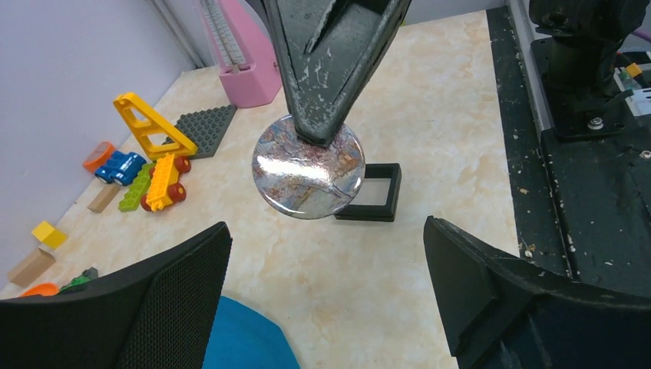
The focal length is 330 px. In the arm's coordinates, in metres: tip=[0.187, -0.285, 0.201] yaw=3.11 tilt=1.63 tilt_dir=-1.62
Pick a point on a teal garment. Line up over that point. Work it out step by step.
Teal garment: pixel (247, 342)
Where the gripper would land: (330, 227)
Error right in the image ≈ -0.124 m
Error up in the image ≈ 0.006 m, ignoring height (the point only appears below the landing spot because of the viewpoint)
Image right, in the arm's axes = (cos(yaw), sin(yaw)) = (cos(3.11), sin(3.11)) = (-1.000, 0.032)
Image up, in the arm's axes = (-sin(yaw), cos(yaw)) = (-0.032, -1.000)
Move = error right × image right + error up × image up = -0.124 × (-1.000, 0.032) + 0.006 × (-0.032, -1.000) = (0.124, -0.010) m
Goal = tip + move = (0.187, -0.285) + (0.124, -0.010) = (0.311, -0.295) m
Distance to move = √(0.124² + (-0.010)²) = 0.124 m
Lined up before the move (within 0.02 m)? 0.124 ≥ 0.02, so no
